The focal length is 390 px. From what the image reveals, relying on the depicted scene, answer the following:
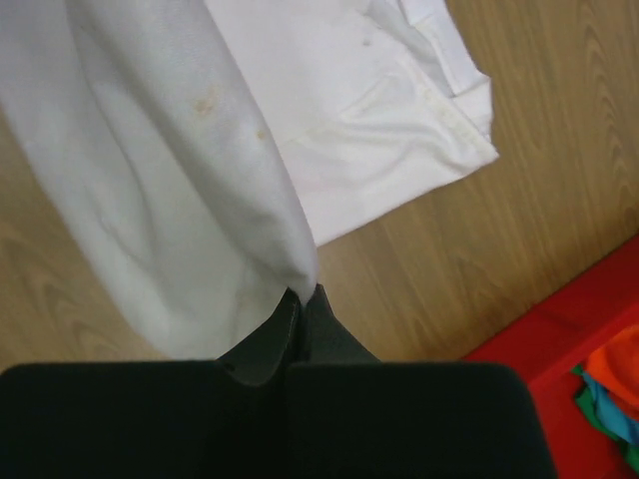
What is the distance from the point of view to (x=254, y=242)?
137mm

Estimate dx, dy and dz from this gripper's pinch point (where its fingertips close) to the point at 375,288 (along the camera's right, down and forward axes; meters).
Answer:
(0.049, 0.018, 0.166)

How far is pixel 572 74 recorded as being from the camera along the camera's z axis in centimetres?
32.4

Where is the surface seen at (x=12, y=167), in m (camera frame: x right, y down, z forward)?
(-0.183, -0.044, 0.229)

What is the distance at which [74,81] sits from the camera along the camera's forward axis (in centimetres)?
19.9

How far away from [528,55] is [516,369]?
248 mm

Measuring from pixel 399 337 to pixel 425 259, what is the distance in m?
0.070

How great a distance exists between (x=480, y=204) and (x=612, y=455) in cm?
36.0

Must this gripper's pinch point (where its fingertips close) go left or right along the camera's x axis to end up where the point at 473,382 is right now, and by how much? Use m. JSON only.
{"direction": "right", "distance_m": 0.019}

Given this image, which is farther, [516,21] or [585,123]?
[585,123]

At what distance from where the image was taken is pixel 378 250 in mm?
309

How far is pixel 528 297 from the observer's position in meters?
0.362

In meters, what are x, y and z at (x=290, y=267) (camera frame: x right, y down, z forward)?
(-0.011, 0.009, 0.137)

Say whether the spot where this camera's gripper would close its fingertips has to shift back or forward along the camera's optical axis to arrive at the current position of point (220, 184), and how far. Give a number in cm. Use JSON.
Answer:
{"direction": "back", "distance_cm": 2.4}

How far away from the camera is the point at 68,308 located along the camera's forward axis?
254 mm

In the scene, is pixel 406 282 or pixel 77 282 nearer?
pixel 77 282

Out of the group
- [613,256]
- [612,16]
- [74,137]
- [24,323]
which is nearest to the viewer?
[74,137]

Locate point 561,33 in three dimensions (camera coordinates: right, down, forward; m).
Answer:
(0.193, -0.168, 0.313)

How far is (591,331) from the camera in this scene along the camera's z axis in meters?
0.290

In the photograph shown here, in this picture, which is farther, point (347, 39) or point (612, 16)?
point (612, 16)

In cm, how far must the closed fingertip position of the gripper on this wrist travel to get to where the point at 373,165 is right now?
16.1

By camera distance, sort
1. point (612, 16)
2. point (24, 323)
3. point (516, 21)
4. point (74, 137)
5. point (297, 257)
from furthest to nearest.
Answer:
point (612, 16) → point (516, 21) → point (24, 323) → point (74, 137) → point (297, 257)

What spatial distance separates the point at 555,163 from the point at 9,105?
395 millimetres

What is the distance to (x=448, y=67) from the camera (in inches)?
11.18

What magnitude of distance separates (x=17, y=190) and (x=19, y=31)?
0.288 ft

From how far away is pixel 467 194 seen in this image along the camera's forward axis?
12.61 inches

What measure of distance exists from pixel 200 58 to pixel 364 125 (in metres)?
0.174
